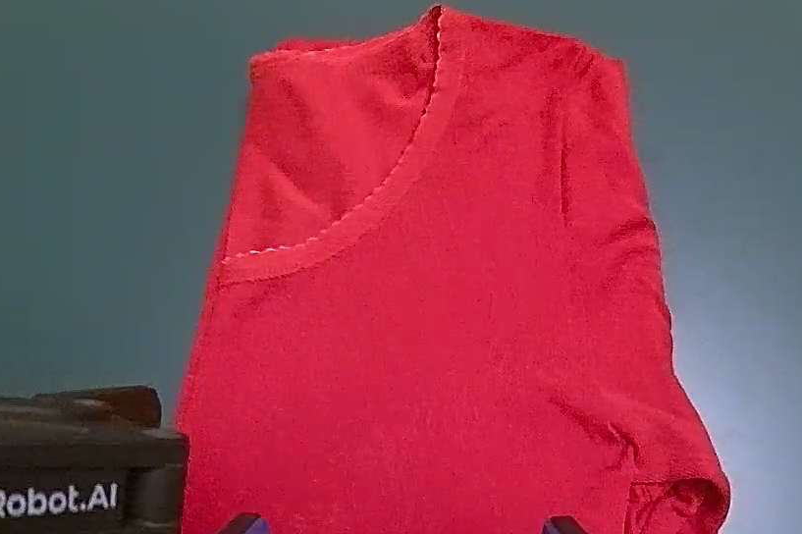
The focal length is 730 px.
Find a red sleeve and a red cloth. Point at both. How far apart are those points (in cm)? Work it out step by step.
Red sleeve: pixel (656, 431), depth ≈ 24.2 cm
Red cloth: pixel (432, 355), depth ≈ 25.2 cm
Difference in the image plane ≈ 8.1 cm
Depth difference = 25.2 − 24.2 = 1.0 cm
Total distance = √(difference in the image plane² + depth difference²) = √(8.1² + 1.0²) = 8.2 cm
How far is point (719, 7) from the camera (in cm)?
32.5
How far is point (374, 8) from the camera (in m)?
0.33
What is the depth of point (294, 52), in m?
0.28
